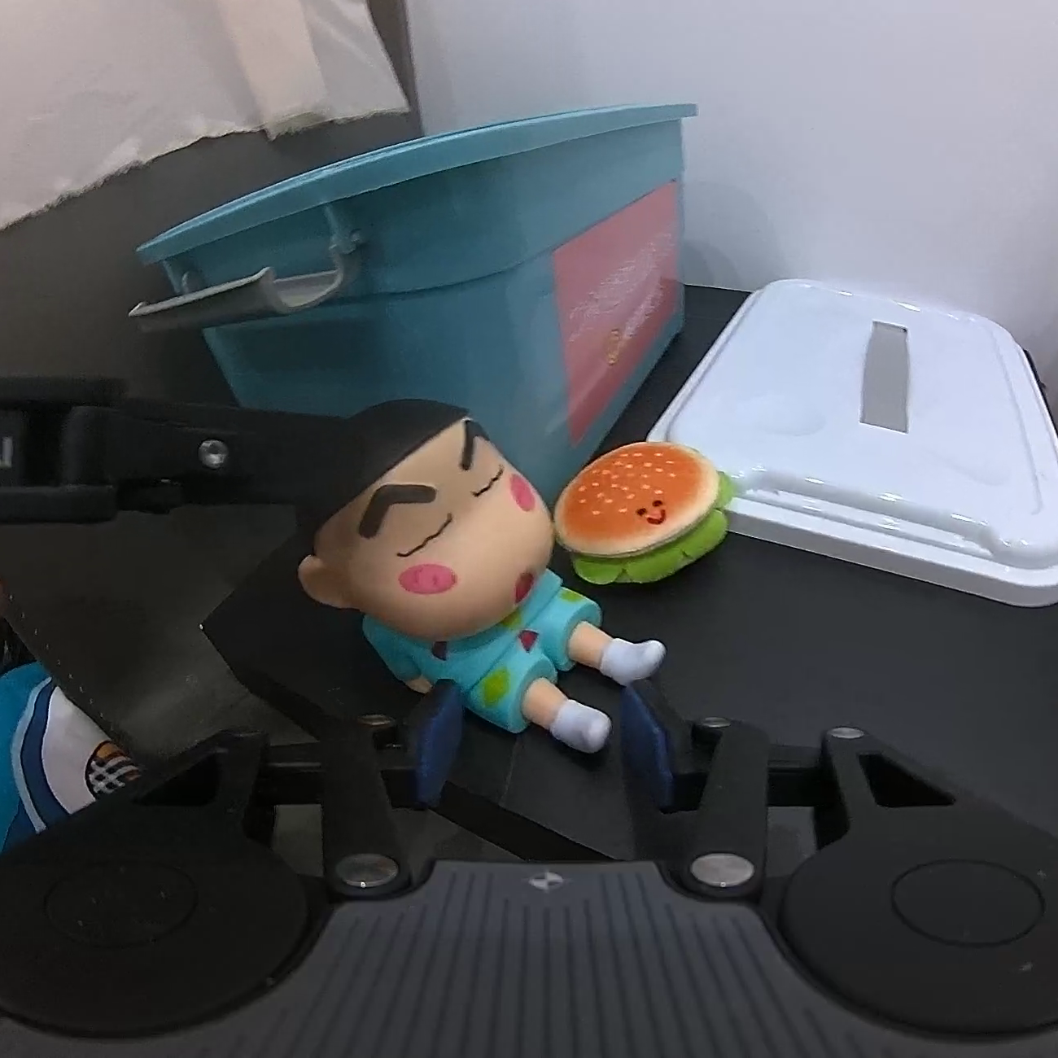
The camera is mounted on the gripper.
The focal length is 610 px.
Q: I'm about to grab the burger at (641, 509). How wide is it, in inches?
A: 2.4 in
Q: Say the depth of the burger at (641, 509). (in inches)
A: 7.8 in
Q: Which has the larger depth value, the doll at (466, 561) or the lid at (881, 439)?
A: the lid
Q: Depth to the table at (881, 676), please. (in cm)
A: 16.9 cm
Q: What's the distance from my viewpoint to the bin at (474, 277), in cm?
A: 16.8 cm
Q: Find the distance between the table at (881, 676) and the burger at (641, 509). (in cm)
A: 9.7 cm
